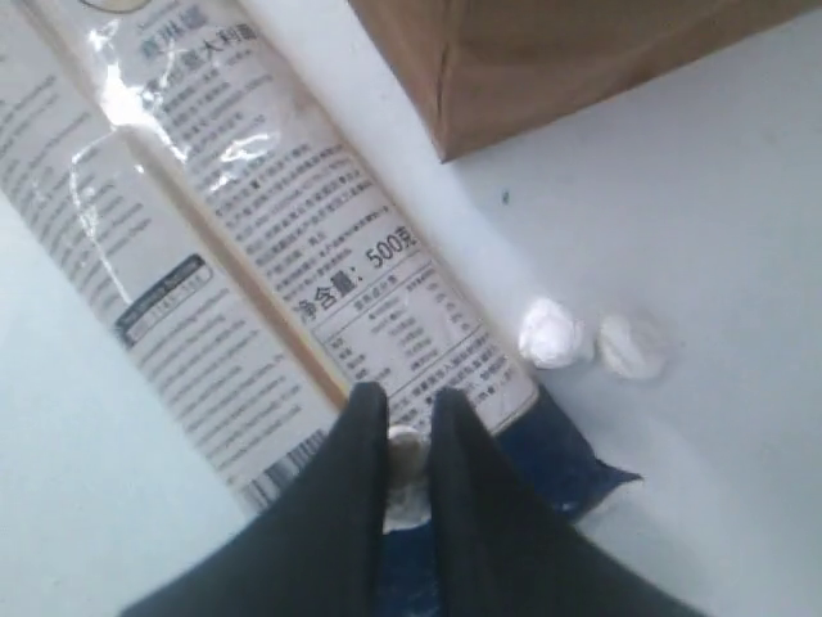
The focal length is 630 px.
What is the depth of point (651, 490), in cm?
18.1
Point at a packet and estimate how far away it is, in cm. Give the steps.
Pixel: (226, 237)
Edges: (149, 381), (379, 189)
Size in pixels = sqrt((379 - 149)**2 + (381 - 189)**2) = 300 px
True size ~ 8.2 cm
Depth = focal length * true size / size in pixels = 630 * 8.2 / 300 = 17.2 cm
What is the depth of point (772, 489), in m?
0.178
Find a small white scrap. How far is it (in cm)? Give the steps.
Pixel: (555, 341)
Edges: (520, 333), (586, 333)
Size in pixels = 586 - 520 = 66 px
True size ~ 1.9 cm
Depth = focal length * true size / size in pixels = 630 * 1.9 / 66 = 18.1 cm
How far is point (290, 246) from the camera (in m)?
0.172
